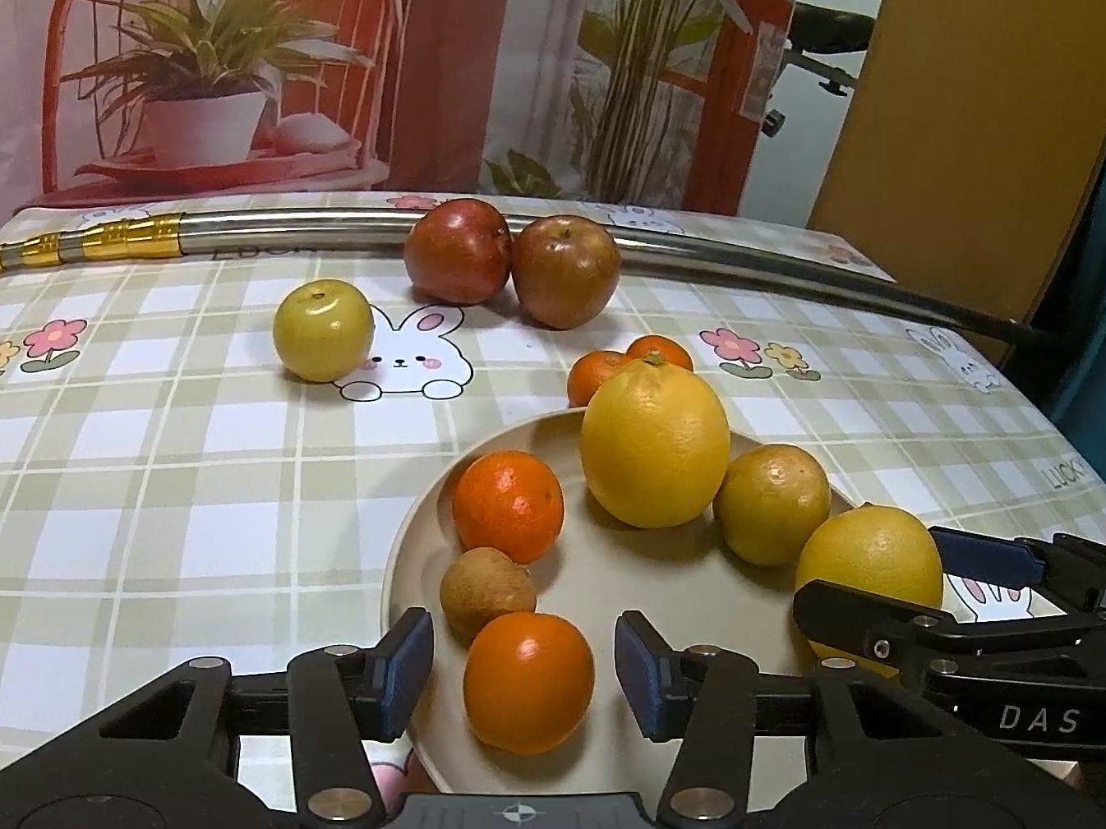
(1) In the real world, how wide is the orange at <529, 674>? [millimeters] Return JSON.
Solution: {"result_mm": 31}
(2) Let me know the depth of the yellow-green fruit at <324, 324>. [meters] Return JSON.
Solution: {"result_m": 0.242}
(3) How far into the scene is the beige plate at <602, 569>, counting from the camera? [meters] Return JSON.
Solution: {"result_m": 0.211}
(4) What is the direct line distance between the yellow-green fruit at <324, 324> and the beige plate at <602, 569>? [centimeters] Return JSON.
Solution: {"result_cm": 15.1}
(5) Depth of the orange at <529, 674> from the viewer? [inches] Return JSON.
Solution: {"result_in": 5.2}
